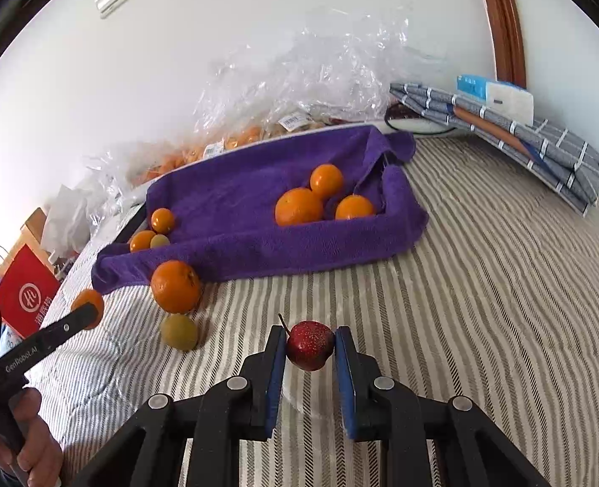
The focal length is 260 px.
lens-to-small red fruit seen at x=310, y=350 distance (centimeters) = 10.5
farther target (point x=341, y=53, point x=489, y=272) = point x=341, y=53
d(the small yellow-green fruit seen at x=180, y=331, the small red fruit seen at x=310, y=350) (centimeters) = 10.5
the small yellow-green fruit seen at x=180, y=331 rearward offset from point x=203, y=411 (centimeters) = 10.0
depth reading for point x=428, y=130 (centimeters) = 30.4
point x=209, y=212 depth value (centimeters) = 30.1
